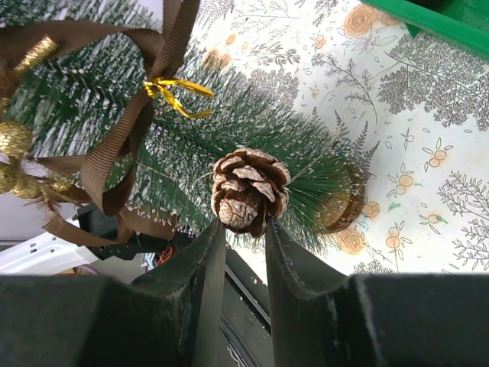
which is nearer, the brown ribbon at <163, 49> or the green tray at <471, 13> The brown ribbon.
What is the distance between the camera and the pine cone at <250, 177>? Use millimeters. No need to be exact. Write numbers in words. One hundred twenty-nine millimetres.
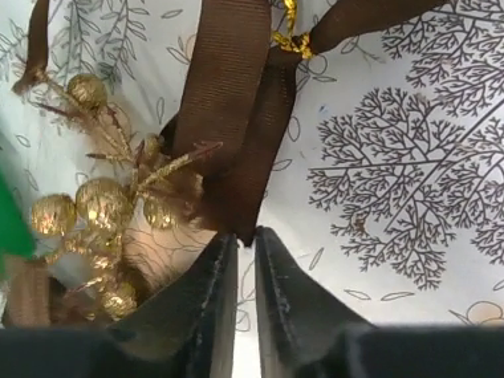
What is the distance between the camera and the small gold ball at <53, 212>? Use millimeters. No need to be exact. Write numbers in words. One hundred fifty-nine millimetres.
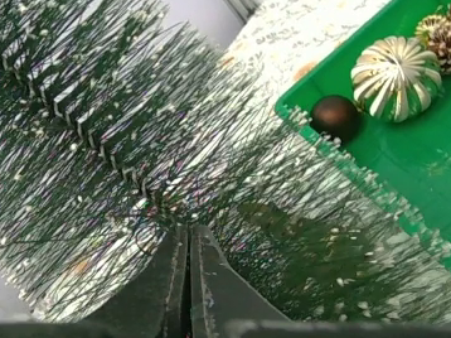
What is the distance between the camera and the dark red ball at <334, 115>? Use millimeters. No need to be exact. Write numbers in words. Four hundred seventy-three millimetres.
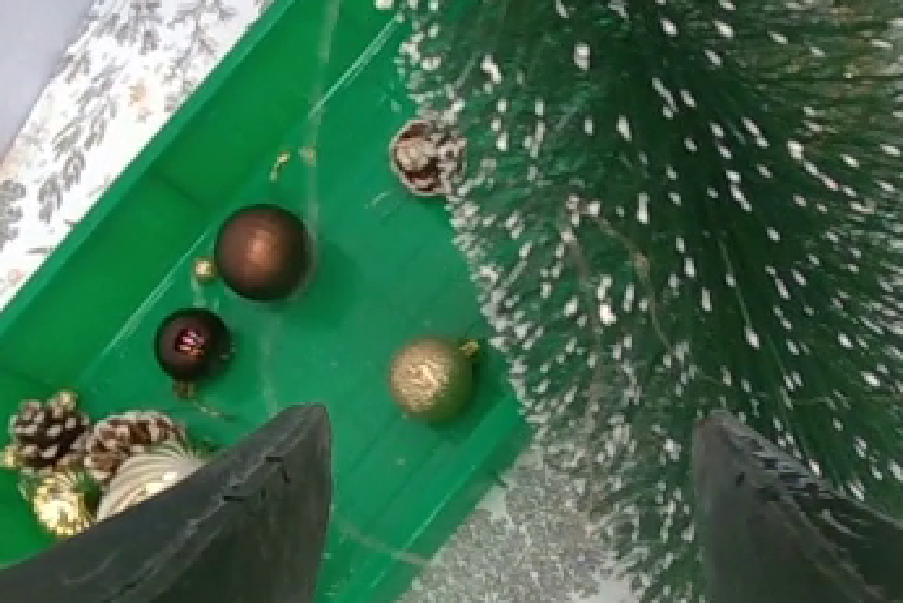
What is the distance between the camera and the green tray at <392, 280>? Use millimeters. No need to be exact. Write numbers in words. Five hundred one millimetres.
